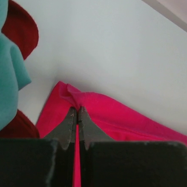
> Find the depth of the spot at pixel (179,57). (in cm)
roughly 34.4 cm
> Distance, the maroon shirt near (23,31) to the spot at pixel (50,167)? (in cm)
roughly 7.5 cm
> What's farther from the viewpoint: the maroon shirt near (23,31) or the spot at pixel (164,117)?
the spot at pixel (164,117)
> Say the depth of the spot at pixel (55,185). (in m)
roughly 0.038 m
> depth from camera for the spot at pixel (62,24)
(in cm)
roughly 19.5 cm
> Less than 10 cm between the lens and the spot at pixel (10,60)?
yes
